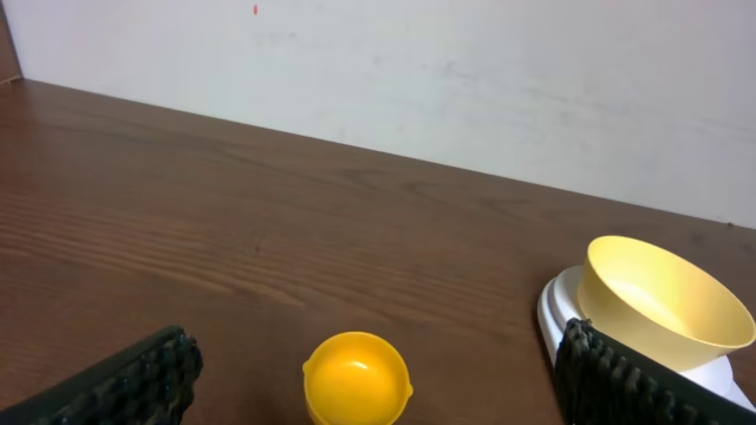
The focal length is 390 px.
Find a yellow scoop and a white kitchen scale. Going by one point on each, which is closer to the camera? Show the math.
Yellow scoop: pixel (358, 388), depth: about 25.2 cm
White kitchen scale: pixel (710, 376), depth: about 28.8 cm
Depths: 25.2 < 28.8
Closer to the camera: yellow scoop
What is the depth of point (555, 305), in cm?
32.7
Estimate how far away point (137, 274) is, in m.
0.306
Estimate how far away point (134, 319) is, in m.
0.272
